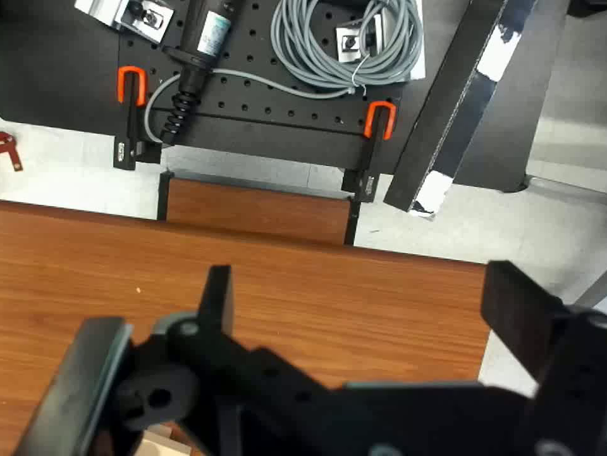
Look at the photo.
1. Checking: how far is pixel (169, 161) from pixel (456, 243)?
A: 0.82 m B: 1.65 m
A
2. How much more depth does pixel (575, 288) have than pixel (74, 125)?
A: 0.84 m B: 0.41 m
A
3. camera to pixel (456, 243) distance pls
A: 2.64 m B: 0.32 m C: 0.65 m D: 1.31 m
D
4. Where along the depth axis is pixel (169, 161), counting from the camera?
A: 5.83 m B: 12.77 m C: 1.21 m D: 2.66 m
C
